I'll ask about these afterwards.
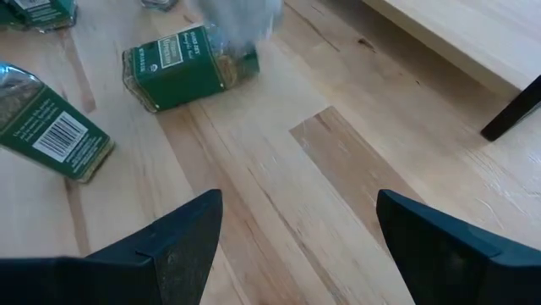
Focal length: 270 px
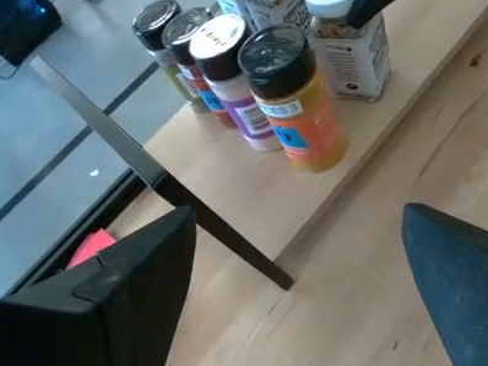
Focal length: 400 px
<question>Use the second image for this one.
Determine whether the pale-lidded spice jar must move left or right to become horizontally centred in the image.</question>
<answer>Left</answer>
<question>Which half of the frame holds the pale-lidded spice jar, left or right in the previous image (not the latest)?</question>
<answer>Left</answer>
